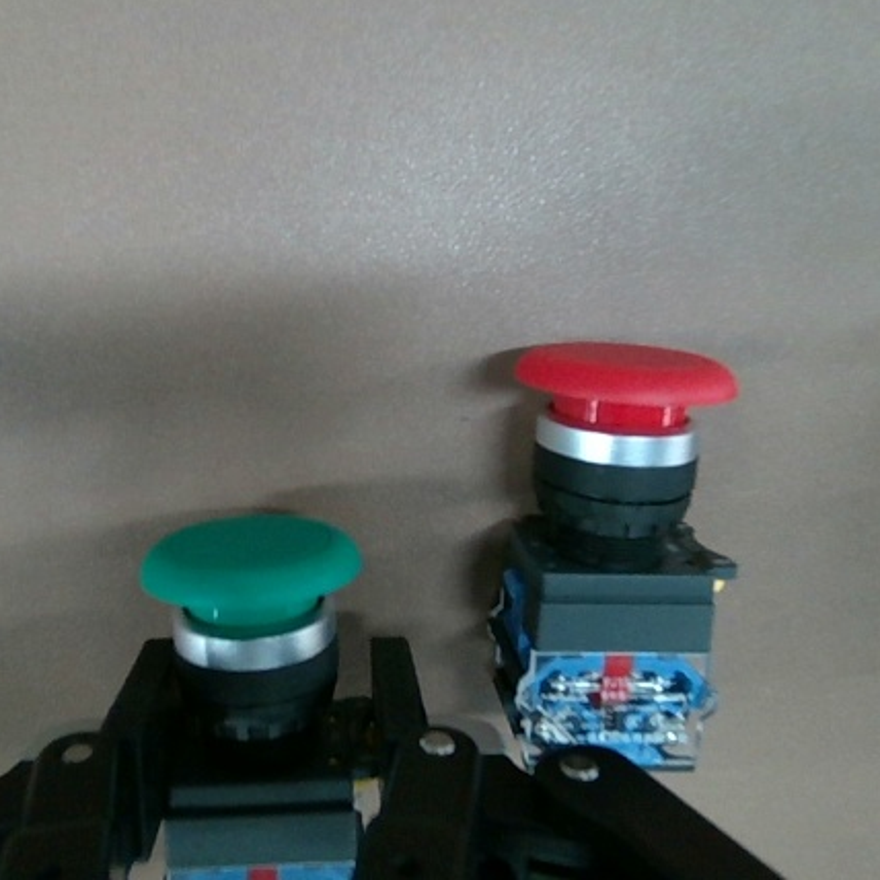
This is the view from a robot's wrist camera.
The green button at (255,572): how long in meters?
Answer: roughly 0.037 meters
